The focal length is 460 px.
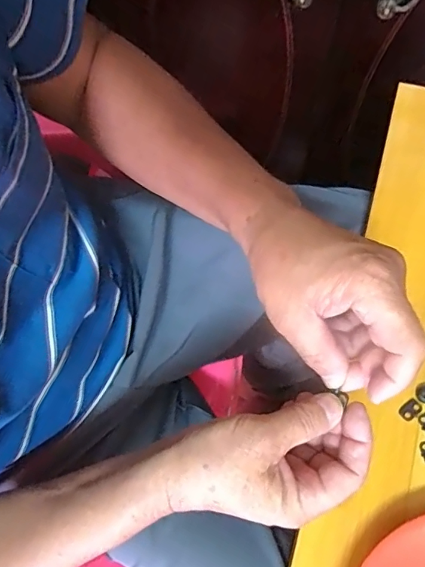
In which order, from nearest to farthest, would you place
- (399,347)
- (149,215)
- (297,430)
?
(399,347)
(297,430)
(149,215)

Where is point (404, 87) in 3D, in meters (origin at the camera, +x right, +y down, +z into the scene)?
(0.200, -0.197, 0.501)

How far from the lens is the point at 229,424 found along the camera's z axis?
0.270m

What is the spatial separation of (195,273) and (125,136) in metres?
0.169

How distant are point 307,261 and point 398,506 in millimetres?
219

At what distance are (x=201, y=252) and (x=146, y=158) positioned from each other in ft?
0.492

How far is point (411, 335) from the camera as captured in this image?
24.7 centimetres

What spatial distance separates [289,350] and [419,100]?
1.124 feet

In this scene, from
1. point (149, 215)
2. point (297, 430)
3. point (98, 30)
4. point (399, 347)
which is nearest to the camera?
point (399, 347)

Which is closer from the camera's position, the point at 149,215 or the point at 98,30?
the point at 98,30

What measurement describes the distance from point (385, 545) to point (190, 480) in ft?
0.545

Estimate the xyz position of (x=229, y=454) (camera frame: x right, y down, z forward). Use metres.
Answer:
(0.010, 0.101, 0.260)

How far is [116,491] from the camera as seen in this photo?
0.892ft

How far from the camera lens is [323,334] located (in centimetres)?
27.9

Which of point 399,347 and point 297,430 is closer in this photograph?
point 399,347

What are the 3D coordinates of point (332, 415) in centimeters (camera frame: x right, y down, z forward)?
(7.6, 8.6, 28.6)

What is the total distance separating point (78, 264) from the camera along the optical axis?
0.378m

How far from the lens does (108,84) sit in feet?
1.187

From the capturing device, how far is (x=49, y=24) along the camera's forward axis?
1.031 feet

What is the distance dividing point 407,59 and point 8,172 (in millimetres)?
517

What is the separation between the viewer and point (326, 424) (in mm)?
284

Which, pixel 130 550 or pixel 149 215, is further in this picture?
pixel 149 215

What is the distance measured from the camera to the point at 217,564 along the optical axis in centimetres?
36.0
